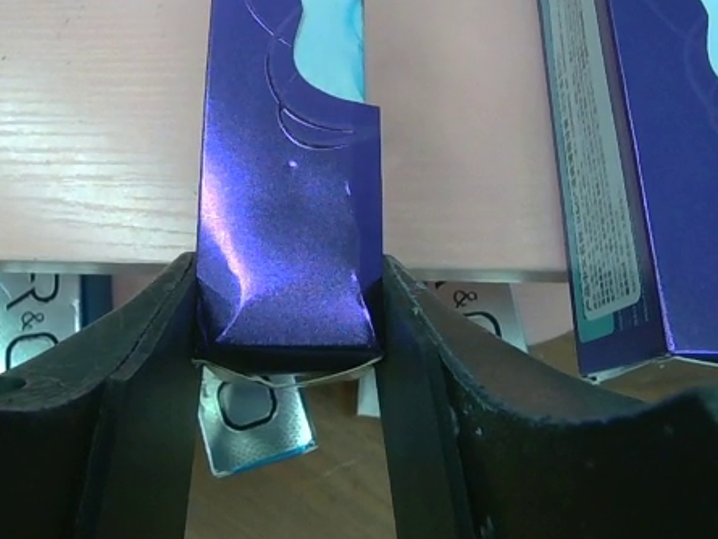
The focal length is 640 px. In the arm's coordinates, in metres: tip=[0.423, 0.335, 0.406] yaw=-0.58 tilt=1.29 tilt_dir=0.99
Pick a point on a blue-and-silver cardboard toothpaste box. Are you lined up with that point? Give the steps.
Blue-and-silver cardboard toothpaste box: at (291, 178)
Spot straight below the gripper: (289, 265)
Gap right in the picture ~ 0.001 m
Gap up in the picture ~ 0.013 m
Picture right, in the arm's axes = (cos(yaw), sin(yaw)) = (cos(-0.58), sin(-0.58)) = (0.836, -0.548)
Picture up, in the arm's axes = (-sin(yaw), cos(yaw)) = (0.548, 0.836)
Move = gap right * picture right + gap up * picture up = 0.001 * (0.836, -0.548) + 0.013 * (0.548, 0.836) = (0.008, 0.010) m
New position = tip + move = (0.423, 0.335) + (0.008, 0.010) = (0.431, 0.345) m
Distance to move = sqrt(0.008**2 + 0.010**2) = 0.013 m
Lined up (within 0.02 m)? 0.013 < 0.02, so yes
